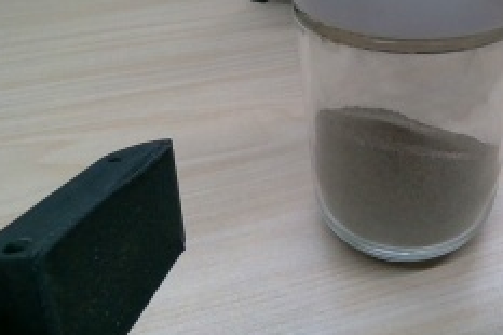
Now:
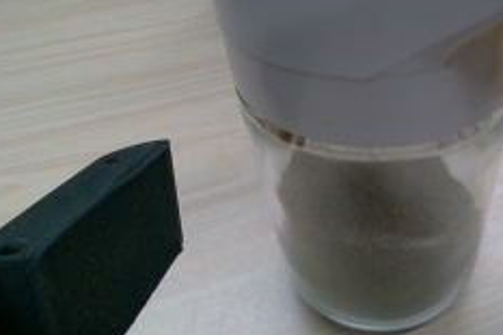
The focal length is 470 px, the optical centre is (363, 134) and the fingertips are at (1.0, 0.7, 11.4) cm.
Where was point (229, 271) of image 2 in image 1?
[262, 214]
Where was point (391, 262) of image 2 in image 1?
[420, 172]
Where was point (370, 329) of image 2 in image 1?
[394, 260]
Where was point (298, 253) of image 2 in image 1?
[333, 170]
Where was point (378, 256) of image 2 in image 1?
[409, 163]
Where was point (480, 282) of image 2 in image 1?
[495, 230]
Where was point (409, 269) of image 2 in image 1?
[435, 181]
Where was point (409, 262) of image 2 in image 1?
[435, 174]
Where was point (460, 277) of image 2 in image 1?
[480, 210]
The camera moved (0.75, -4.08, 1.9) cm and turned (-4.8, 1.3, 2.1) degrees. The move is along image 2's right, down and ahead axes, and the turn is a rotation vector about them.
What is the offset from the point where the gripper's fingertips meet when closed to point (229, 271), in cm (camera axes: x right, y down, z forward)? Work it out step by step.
In image 1: (262, 214)
Lens distortion: small
Corrected for the turn = (262, 214) rotated by (4.8, -1.3, -2.1) degrees = (254, 178)
Parallax in y = 178 - 271 = -93 px
Pixels from centre = 178 - 134 = 44 px
Depth = (focal length × move down - pixels from centre × move ahead) / parallax = (470 × (-4.08) - 44 × 1.9) / (-93) = (-1917.6 - 83.6) / (-93) = -2001.2 / (-93) = 21.5 cm
Right of the camera = (x - centre x) × depth / focal length = (229 - 363) × 21.5 / 470 = -6.1 cm
Down from the camera = (y - centre y) × depth / focal length = (271 - 134) × 21.5 / 470 = 6.3 cm
From the fingertips = (right, down, depth) - fingertips = (-6.1, 6.3, 21.5) - (1.0, 0.7, 11.4) = (-7.1, 5.6, 10.1) cm
Would the fingertips close on that exact spot? no
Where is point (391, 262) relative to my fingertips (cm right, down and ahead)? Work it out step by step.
In image 1: (420, 172)
Lens distortion: small
Corrected for the turn = (420, 172) rotated by (4.8, -1.3, -2.1) degrees = (410, 131)
Parallax in y = 131 - 262 = -131 px
Pixels from centre = 131 - 134 = -3 px
Depth = (focal length × move down - pixels from centre × move ahead) / parallax = (470 × (-4.08) - (-3) × 1.9) / (-131) = (-1917.6 - (-5.7)) / (-131) = -1911.9 / (-131) = 14.6 cm
Right of the camera = (x - centre x) × depth / focal length = (391 - 363) × 14.6 / 470 = 0.9 cm
Down from the camera = (y - centre y) × depth / focal length = (262 - 134) × 14.6 / 470 = 4.0 cm
From the fingertips = (right, down, depth) - fingertips = (0.9, 4.0, 14.6) - (1.0, 0.7, 11.4) = (-0.1, 3.3, 3.2) cm
Would the fingertips close on that exact spot? no
